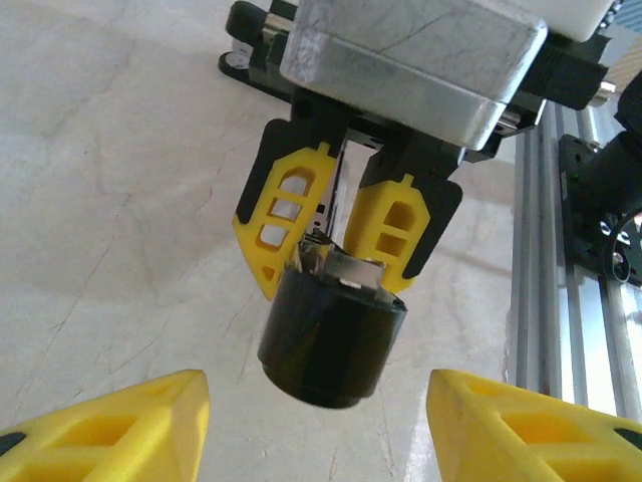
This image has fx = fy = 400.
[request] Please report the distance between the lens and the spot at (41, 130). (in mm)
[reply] Its depth is about 284 mm.
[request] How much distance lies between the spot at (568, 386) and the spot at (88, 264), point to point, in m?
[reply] Approximately 0.316 m.
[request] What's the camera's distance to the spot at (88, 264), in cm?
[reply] Estimated at 23.1 cm.
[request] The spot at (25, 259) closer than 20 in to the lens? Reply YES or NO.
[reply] YES
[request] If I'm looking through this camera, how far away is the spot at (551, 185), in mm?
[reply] The spot at (551, 185) sits about 396 mm away.
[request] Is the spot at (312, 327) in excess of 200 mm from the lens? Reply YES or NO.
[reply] NO
